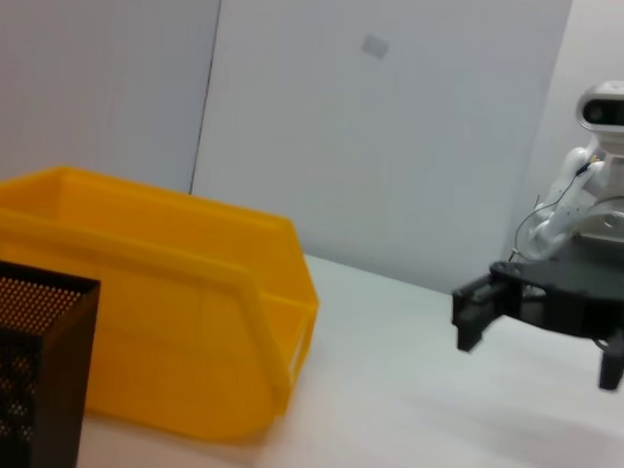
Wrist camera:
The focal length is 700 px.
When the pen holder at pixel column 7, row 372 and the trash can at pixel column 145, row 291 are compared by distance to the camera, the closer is the pen holder.
